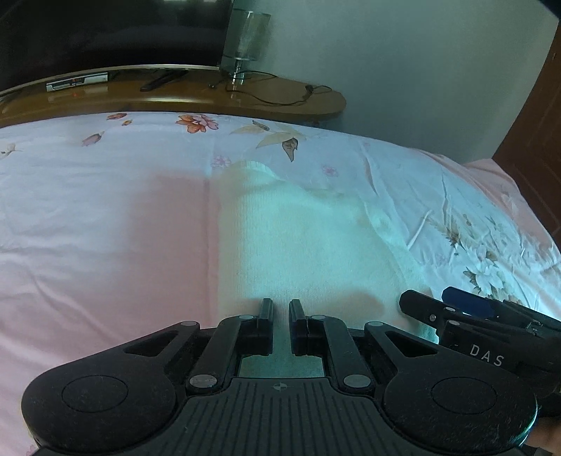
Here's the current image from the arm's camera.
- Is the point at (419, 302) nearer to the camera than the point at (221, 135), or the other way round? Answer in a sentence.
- In the depth comparison of the point at (221, 135) and the point at (419, 302), the closer one is the point at (419, 302).
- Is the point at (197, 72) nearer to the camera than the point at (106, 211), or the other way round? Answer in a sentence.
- In the depth comparison of the point at (106, 211) and the point at (197, 72), the closer one is the point at (106, 211).
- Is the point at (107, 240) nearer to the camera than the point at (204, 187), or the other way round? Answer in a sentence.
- In the depth comparison of the point at (204, 187) and the point at (107, 240), the closer one is the point at (107, 240).
